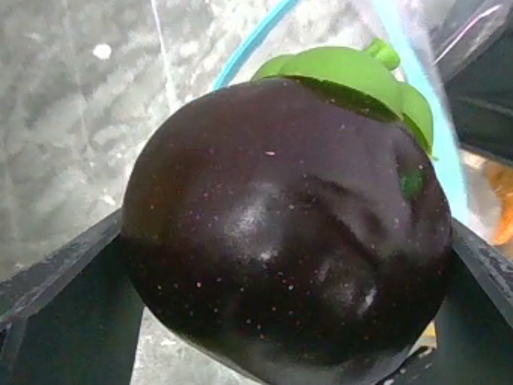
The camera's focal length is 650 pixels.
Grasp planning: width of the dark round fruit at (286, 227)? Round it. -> 6 cm wide.
